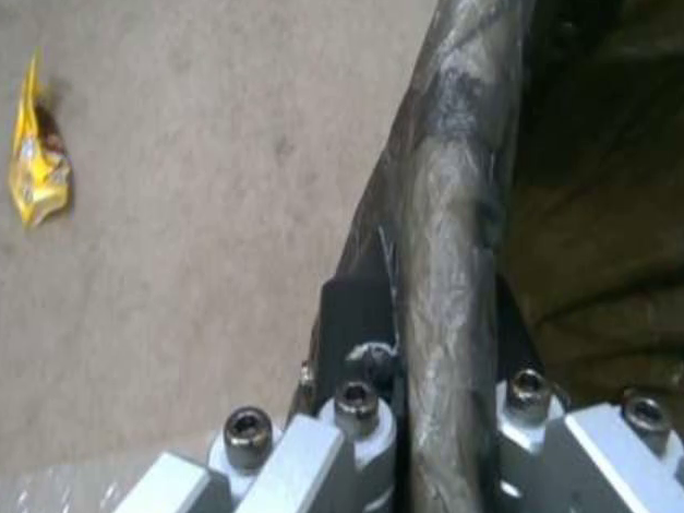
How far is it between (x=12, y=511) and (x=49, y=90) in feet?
1.461

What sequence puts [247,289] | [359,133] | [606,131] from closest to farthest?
[606,131], [247,289], [359,133]

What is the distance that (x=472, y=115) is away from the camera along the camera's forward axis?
0.117 m

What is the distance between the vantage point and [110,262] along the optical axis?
59.6 cm

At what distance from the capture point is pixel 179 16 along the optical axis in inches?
32.25

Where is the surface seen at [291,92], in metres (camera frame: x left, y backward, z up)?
(0.068, -0.735, 0.166)

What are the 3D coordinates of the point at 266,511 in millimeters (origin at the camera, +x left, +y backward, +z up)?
(10, -75, -27)

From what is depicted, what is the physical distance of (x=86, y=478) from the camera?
47.8 cm

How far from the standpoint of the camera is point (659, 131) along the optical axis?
19.8 cm

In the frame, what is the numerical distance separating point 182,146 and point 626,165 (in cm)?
57.6

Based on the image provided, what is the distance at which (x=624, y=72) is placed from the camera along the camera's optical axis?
18.0cm

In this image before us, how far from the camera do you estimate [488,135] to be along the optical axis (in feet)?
0.386

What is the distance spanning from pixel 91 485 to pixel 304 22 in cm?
56.0

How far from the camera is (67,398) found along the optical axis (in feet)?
1.693

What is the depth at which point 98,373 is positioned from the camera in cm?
52.9

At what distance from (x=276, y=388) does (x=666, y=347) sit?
14.01 inches

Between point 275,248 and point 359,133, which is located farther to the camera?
point 359,133

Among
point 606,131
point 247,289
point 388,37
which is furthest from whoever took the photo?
point 388,37

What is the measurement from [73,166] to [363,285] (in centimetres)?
64.3

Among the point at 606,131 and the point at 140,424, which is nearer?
the point at 606,131

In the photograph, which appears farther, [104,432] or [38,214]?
[38,214]

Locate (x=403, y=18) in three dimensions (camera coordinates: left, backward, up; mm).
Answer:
(-92, -813, 267)

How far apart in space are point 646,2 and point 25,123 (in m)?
0.687
